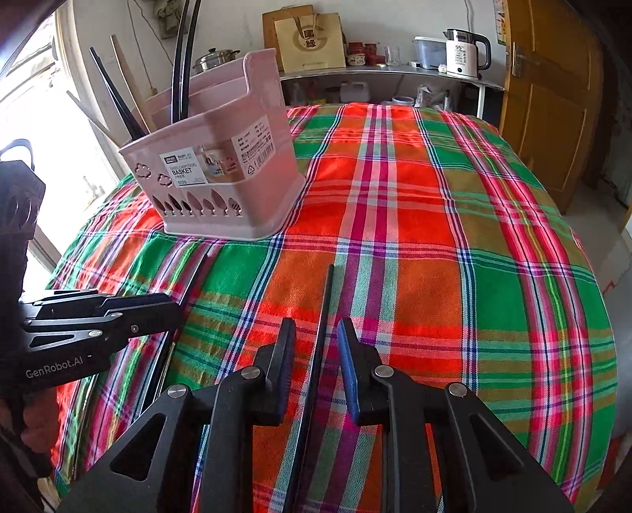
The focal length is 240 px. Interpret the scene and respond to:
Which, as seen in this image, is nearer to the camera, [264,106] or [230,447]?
[230,447]

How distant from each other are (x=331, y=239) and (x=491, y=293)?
120 millimetres

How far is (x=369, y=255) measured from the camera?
16.2 centimetres

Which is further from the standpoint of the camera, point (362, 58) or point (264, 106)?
point (362, 58)

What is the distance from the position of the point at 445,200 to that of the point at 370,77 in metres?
1.334

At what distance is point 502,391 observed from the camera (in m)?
0.090

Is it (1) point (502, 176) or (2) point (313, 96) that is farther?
(2) point (313, 96)

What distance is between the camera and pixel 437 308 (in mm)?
129

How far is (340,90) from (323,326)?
139.6 cm

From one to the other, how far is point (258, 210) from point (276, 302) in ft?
0.240

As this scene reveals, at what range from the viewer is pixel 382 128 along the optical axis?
1.011ft

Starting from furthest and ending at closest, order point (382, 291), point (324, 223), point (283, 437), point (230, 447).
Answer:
point (324, 223) > point (382, 291) > point (283, 437) > point (230, 447)

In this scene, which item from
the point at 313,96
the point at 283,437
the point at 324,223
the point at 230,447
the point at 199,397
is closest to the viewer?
the point at 230,447

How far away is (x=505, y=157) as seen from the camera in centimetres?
23.0

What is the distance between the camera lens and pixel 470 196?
0.609 feet

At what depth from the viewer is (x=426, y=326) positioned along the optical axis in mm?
124

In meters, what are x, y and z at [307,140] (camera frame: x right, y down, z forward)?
(-0.010, -0.172, 0.306)

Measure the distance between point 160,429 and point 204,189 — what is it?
16.5 centimetres

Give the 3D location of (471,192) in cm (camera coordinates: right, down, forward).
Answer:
(15.1, -7.0, 19.0)

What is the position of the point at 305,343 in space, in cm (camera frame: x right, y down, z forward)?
(-0.5, 4.4, 13.3)

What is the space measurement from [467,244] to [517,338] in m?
0.078

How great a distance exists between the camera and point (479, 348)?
4.28 inches

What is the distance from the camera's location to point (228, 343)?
140mm
